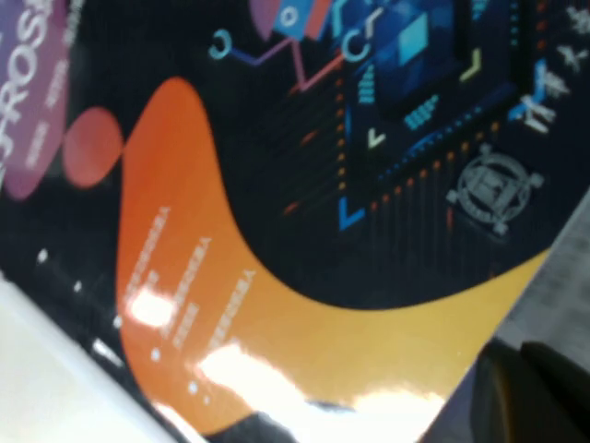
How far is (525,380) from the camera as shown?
0.315 ft

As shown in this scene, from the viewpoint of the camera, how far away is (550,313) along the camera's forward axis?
12.5 centimetres

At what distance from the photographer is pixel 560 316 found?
0.12m

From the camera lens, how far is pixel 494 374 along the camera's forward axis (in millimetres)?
103

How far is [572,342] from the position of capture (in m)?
0.12

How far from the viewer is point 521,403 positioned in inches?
3.52

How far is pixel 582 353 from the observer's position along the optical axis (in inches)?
4.85

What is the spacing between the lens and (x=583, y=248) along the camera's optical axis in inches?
4.74

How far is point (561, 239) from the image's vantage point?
0.12 metres

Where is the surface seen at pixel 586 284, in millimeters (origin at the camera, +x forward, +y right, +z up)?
(121, 63, -11)
